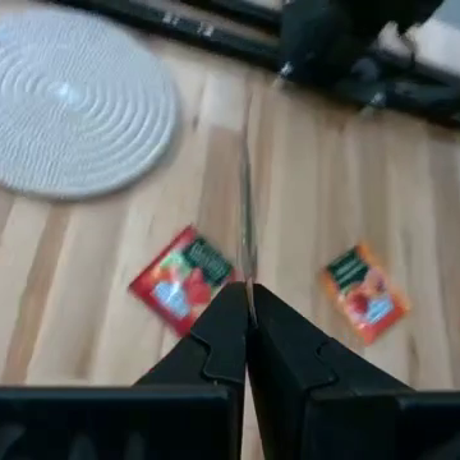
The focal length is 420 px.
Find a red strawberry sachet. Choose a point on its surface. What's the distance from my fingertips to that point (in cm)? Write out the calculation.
Where the fingertips would meet: at (252, 306), depth ≈ 11.0 cm
Red strawberry sachet: at (178, 285), depth ≈ 33.5 cm
Forward = object depth - fingertip depth = 33.5 - 11.0 = 22.5 cm
Right of the fingertips ≈ -3.9 cm
Down from the fingertips ≈ 2.2 cm
Distance = √(forward² + right² + down²) = √(22.5² + (-3.9)² + 2.2²) = 22.9 cm
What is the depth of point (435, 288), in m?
0.408
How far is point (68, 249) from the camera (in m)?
0.324
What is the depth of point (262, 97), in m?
0.437
